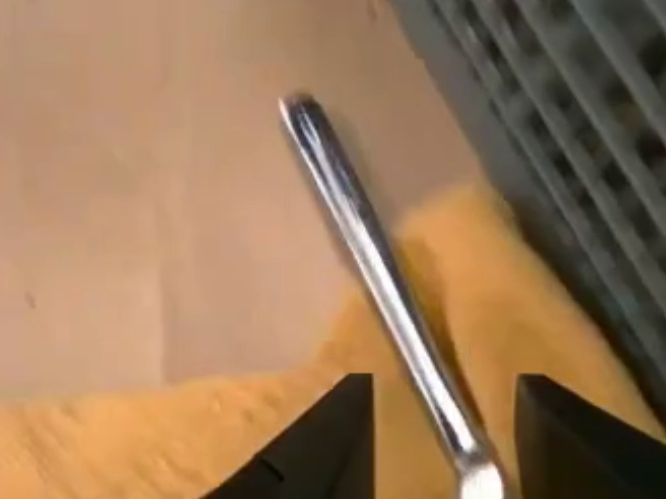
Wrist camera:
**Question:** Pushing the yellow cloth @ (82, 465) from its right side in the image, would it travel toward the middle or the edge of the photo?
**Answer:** The edge

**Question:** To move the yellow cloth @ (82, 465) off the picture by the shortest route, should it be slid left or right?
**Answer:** Left

